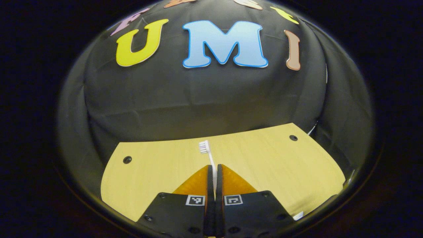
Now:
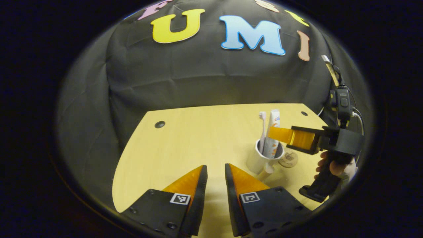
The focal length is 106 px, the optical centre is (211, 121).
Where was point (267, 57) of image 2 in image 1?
[243, 73]
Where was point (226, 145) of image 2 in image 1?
hidden
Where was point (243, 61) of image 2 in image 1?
[211, 82]
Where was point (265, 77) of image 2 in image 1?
[242, 100]
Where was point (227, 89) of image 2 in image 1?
[195, 119]
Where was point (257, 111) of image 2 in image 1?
[232, 145]
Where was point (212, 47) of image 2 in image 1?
[173, 67]
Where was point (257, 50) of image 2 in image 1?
[230, 64]
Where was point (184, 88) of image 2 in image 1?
[148, 119]
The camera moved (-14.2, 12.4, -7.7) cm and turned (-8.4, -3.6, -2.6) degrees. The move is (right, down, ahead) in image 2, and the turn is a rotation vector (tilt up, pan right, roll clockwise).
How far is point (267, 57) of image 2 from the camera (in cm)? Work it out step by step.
In image 1: (243, 73)
Lens distortion: too large to triangulate
Depth by eye ≈ 46.3 cm
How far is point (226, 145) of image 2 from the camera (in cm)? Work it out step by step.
In image 1: hidden, so can't triangulate
Depth by eye ≈ 36.8 cm
